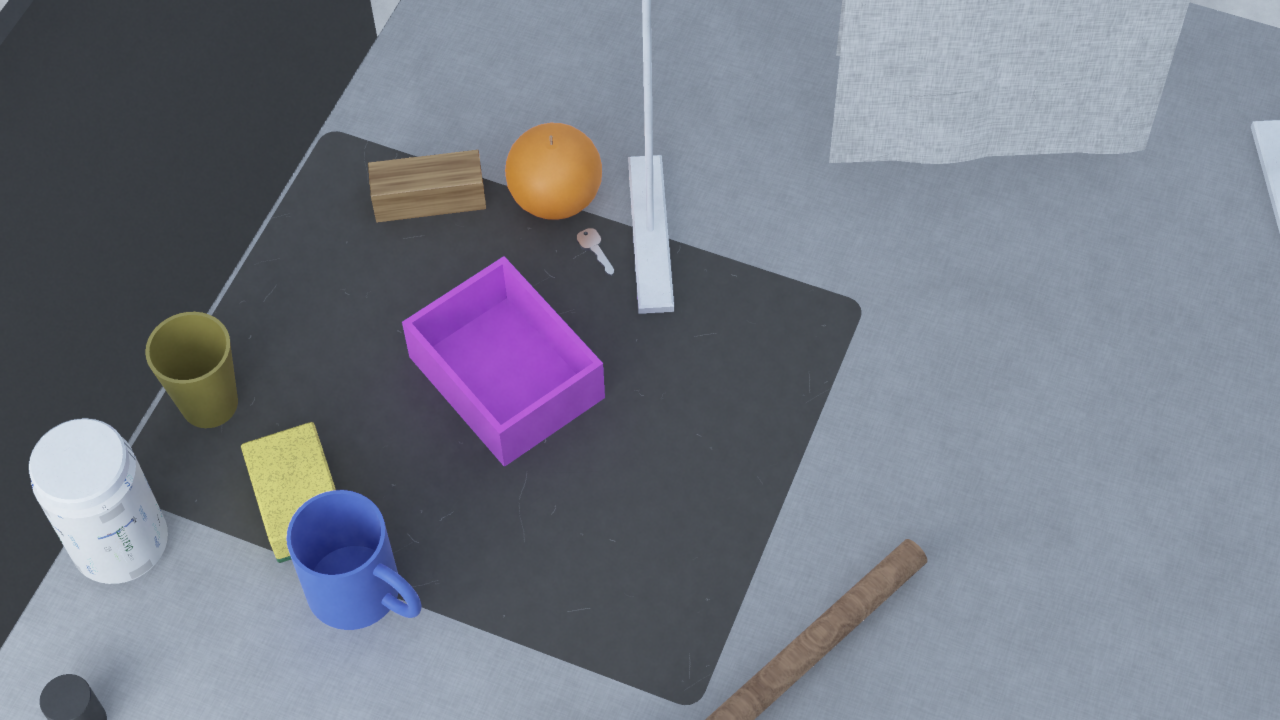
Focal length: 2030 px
Looking at this photo, what's the depth of the block located at 426,185?
The depth at the block located at 426,185 is 5.7 ft.
Determine whether the cup located at 192,358 is located at a distance greater than 2.2 ft from the camera. Yes or no?
yes
Of the two, point 153,503 and point 827,64, which is closest to the camera?
Between point 153,503 and point 827,64, the one that comes first in depth is point 153,503.
